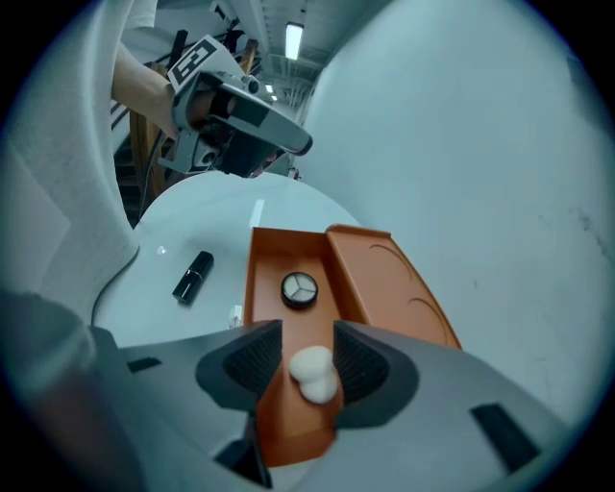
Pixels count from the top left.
How far back from the lens is the round compact at (x=300, y=289)? Round it. Tell me briefly.

Maybe 0.18 m.

How far is point (x=369, y=148) from where the picture was taken? Round it. Tell me briefly.

I'd say 0.45 m.

Taking 0.33 m as the threshold, is point (x=216, y=235) beyond it from the camera?

nope

Measure point (x=369, y=148) to the round compact at (x=300, y=289), straight line. Round it. Tell me briefly.

Looks like 0.55 m.

Is point (x=403, y=300) out past 0.23 m from the camera?

nope

Distance from camera: which is greater, point (x=321, y=288) or point (x=238, y=153)? Tell me briefly.

Point (x=321, y=288) sits farther back.

Estimate how far from the lens point (x=236, y=176) is. Round it. Tell me briefly.

It's roughly 0.44 m from the lens.

